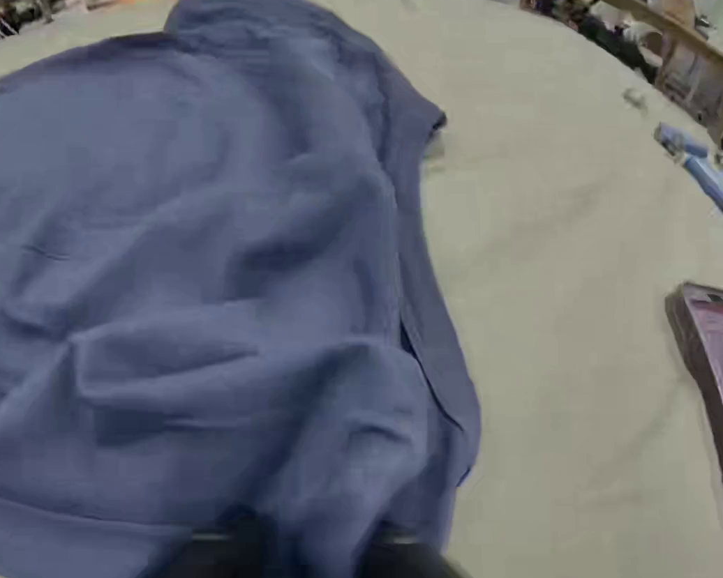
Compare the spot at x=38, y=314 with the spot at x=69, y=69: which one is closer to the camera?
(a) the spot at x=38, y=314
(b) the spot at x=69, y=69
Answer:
a
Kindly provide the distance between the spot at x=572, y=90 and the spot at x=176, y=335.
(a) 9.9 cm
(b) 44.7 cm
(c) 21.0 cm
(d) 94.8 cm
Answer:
b
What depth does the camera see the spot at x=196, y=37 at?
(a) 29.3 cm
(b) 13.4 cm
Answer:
a
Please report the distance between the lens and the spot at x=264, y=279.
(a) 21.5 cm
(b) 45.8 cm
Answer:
a
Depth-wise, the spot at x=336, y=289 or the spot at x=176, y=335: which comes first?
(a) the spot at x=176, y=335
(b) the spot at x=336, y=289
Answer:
a
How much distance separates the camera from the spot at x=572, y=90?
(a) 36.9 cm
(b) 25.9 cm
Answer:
a
